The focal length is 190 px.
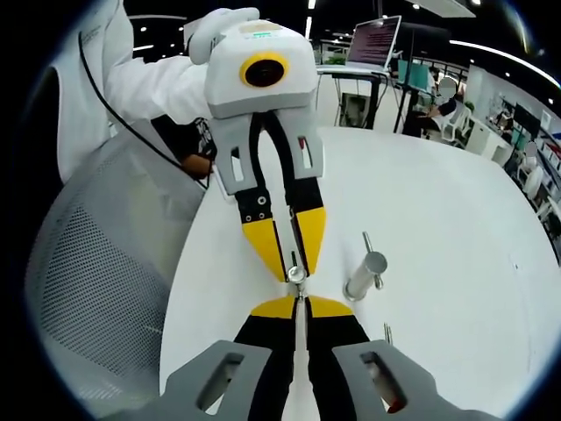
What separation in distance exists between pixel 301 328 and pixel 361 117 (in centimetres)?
252.1

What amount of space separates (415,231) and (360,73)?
1.593ft

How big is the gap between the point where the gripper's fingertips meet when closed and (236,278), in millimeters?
88

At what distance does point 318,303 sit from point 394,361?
60mm

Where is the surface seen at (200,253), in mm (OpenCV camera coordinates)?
(-112, 46, 207)

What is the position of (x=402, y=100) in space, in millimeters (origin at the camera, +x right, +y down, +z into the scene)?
(1017, -1059, 1255)

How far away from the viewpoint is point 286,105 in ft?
0.389

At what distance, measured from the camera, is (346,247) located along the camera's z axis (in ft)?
0.690

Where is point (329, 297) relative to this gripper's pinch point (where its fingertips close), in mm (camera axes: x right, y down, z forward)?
(32, 19, 44)

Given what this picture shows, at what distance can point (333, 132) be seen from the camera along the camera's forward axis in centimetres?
43.8

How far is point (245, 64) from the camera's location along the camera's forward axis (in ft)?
0.244

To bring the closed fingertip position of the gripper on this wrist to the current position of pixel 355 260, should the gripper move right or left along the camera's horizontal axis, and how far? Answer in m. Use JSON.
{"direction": "right", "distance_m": 0.067}

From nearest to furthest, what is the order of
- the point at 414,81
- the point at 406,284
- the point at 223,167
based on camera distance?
the point at 223,167, the point at 406,284, the point at 414,81

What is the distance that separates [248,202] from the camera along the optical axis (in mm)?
118

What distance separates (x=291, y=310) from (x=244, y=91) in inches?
5.11

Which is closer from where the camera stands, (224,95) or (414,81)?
(224,95)

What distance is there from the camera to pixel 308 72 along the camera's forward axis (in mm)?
91

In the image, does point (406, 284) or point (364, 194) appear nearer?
point (406, 284)

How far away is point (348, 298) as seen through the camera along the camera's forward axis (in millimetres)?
166

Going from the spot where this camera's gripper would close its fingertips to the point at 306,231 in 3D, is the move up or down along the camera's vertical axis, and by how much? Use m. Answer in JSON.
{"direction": "up", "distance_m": 0.051}

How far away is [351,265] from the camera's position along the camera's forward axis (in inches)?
7.63

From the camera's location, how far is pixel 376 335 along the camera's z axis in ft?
0.455

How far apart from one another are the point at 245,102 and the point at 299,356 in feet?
0.667

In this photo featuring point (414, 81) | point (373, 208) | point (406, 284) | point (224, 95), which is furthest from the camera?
point (414, 81)

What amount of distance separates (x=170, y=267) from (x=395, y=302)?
0.282 m

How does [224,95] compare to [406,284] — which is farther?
[406,284]

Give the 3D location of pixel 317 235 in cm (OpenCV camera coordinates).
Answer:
(1.7, 1.3, 12.5)
